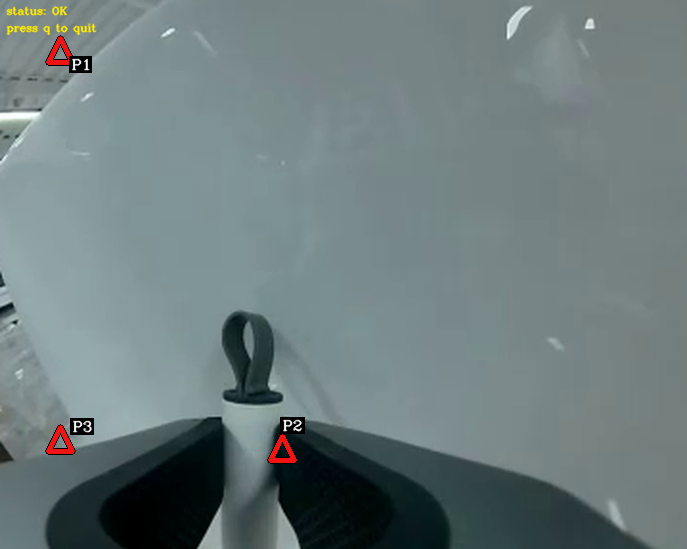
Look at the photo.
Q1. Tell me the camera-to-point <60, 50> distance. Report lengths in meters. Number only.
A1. 1.619

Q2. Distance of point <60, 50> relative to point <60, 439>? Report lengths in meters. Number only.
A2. 3.767

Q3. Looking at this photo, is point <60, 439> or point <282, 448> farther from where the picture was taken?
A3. point <60, 439>

